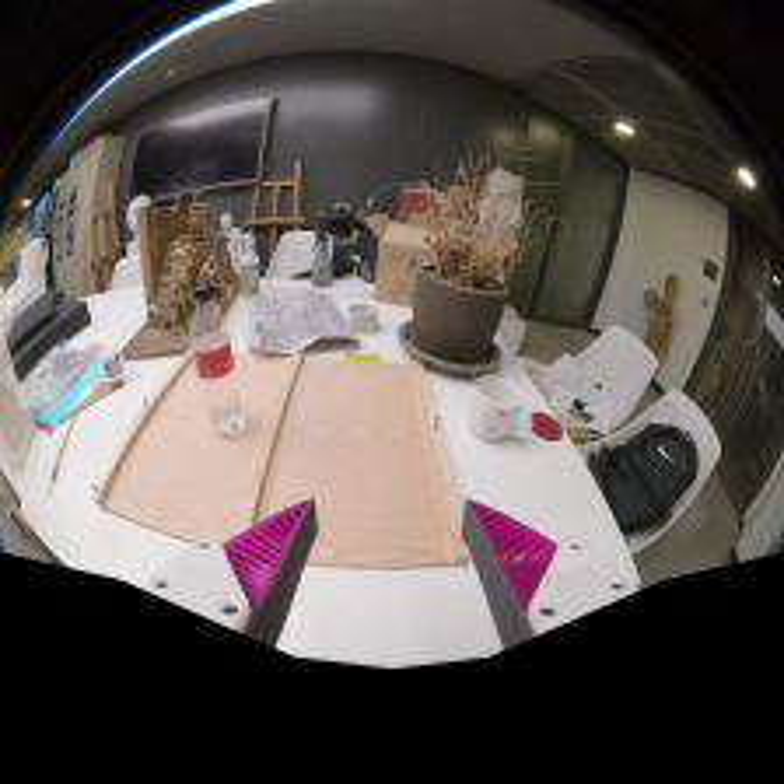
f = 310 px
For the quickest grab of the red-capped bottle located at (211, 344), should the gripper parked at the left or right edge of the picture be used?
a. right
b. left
b
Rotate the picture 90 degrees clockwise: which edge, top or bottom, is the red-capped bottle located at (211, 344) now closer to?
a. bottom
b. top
b
